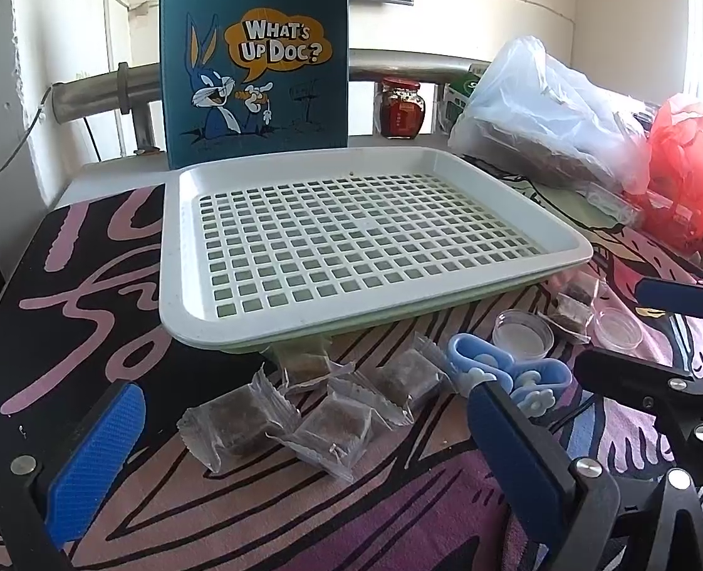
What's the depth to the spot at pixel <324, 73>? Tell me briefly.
I'd say 18.3 in.
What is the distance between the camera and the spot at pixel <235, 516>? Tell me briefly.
The depth is 5.1 in.
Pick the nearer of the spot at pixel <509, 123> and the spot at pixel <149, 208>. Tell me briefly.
The spot at pixel <149, 208>.
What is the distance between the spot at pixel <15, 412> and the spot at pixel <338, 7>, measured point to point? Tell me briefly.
I'd say 21.5 in.
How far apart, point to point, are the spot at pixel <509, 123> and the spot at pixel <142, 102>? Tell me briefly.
approx 21.0 in
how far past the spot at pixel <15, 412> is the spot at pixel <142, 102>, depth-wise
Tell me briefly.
About 12.3 in further away.
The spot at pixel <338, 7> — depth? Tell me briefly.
Approximately 16.3 in.
